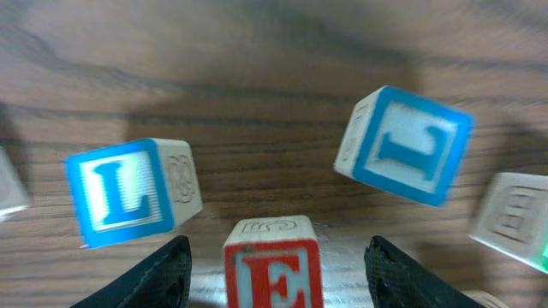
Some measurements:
1. Compute the x-y correction (tool frame, no approach) needed to point the gripper at the wooden block @ (271, 249).
0.1 centimeters to the left and 0.9 centimeters up to line up with the wooden block @ (271, 249).
